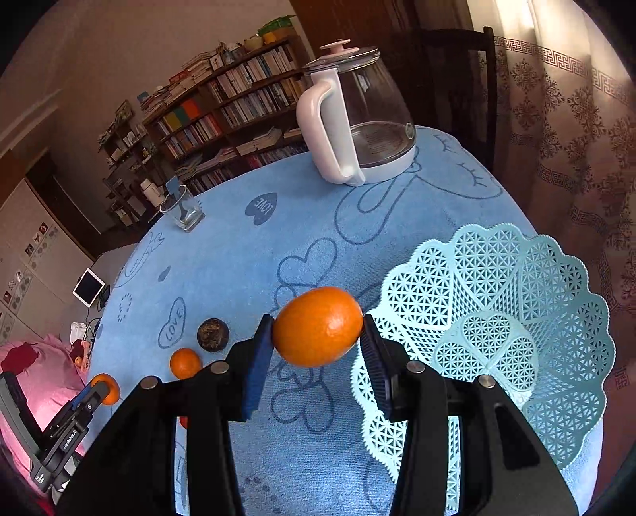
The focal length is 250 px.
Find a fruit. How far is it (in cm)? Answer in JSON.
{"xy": [318, 325], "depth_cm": 10.2}
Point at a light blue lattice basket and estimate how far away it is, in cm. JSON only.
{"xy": [495, 301], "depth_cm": 17.6}
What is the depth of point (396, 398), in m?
0.063
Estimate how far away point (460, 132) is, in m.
0.892
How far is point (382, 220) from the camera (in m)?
0.283
